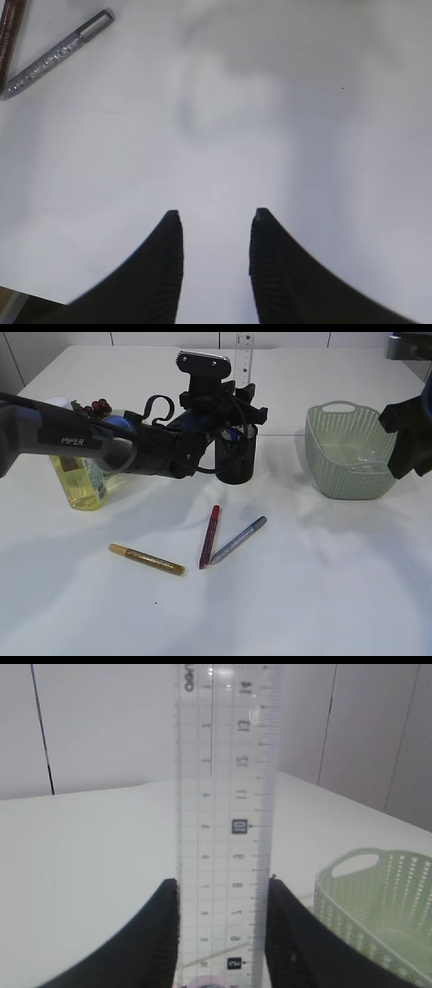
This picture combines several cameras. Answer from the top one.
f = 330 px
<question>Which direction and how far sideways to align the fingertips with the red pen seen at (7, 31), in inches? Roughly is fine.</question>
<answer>Left by 7 inches.</answer>
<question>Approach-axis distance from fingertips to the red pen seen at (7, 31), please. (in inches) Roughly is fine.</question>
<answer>Approximately 9 inches.</answer>
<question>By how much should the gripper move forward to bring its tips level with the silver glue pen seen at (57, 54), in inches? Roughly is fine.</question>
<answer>Approximately 8 inches.</answer>
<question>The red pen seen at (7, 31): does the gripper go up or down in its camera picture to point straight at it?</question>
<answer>Up.</answer>
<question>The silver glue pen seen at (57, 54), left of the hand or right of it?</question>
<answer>Left.</answer>
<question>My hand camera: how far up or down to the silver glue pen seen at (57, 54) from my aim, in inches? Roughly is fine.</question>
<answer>Up by 1 inch.</answer>
